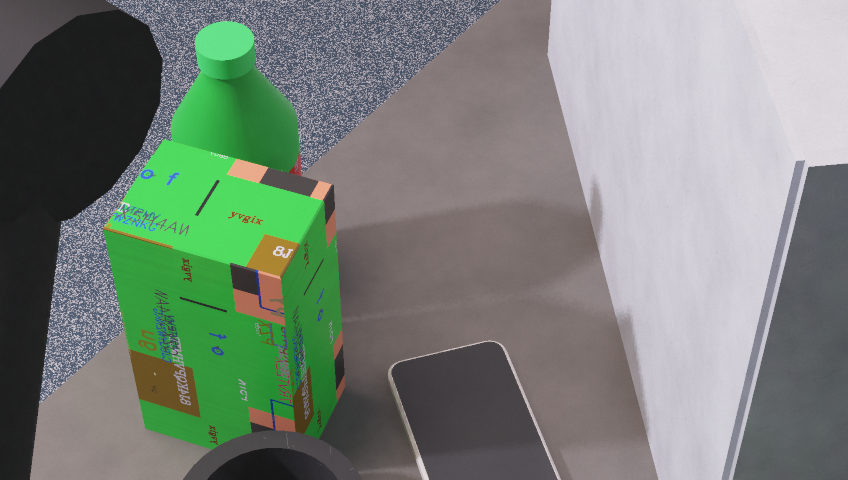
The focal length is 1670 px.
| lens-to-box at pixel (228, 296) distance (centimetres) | 80.7 |
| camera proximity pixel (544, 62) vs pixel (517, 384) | pixel (517, 384) |
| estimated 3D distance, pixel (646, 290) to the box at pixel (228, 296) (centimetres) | 22.8 |
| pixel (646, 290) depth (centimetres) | 89.0 |
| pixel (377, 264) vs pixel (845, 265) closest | pixel (845, 265) |
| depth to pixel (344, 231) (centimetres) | 102.5 |
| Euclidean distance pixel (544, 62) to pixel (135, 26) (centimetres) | 70.0 |
